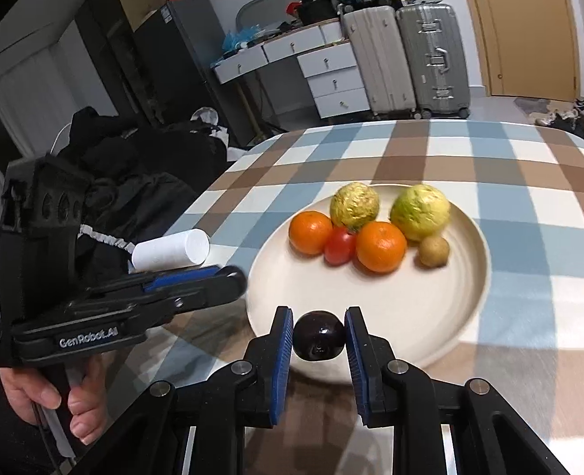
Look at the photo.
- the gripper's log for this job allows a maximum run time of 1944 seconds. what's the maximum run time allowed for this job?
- 1944 seconds
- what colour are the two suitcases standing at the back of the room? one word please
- grey
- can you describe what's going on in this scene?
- a gripper is holding a shiny dark round object over a pale plate with several pieces of produce on it. the plate sits on a table with a checked cloth, and a hand is gripping a black device on the left. luggage and a set of drawers are visible in the background.
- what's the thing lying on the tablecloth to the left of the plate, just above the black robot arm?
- it's a white cylinder that looks like a roll of something.
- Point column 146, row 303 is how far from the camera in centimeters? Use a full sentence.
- From the lens, point column 146, row 303 is about 12.8 centimeters away.
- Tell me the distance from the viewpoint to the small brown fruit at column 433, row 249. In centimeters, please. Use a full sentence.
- Measured from the camera, the small brown fruit at column 433, row 249 is 18.6 centimeters away.
